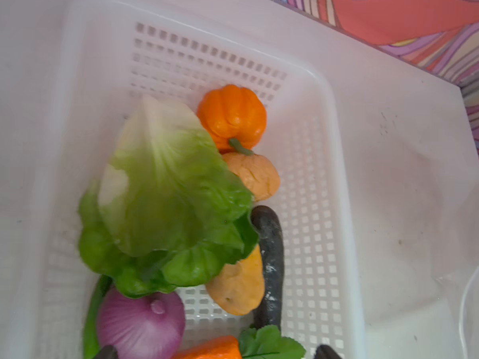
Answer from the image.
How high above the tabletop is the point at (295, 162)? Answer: Its height is 5.9 cm.
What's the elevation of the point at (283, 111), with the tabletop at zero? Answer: Its height is 5.8 cm.
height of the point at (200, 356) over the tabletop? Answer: Its height is 3.3 cm.
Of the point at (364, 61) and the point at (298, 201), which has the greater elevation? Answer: It's the point at (298, 201).
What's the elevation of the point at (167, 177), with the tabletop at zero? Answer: Its height is 10.5 cm.
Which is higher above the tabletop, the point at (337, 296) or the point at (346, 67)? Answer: It's the point at (337, 296).
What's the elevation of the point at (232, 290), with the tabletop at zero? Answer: It's 5.4 cm up.
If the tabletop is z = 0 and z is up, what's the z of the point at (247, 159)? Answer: Its height is 6.5 cm.
